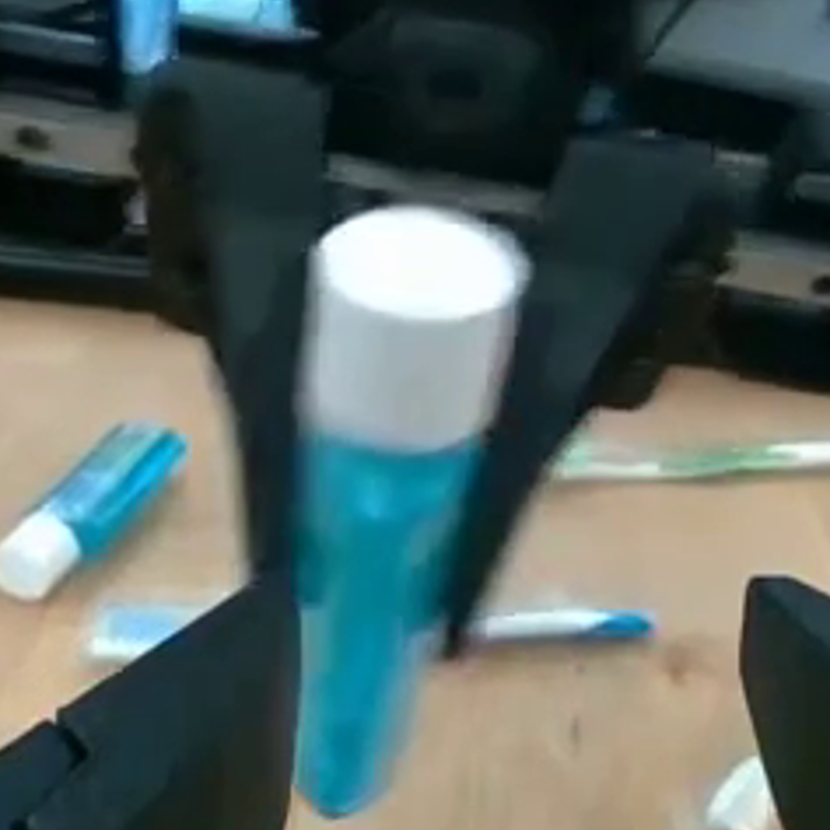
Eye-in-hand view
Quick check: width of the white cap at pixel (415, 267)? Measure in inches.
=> Approximately 0.9 inches.
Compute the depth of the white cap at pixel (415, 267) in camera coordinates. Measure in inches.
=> The white cap at pixel (415, 267) sits about 5.0 inches away.
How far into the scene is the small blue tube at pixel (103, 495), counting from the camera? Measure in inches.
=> About 15.7 inches.
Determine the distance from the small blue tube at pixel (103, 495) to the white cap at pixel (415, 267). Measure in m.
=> 0.295 meters or so.
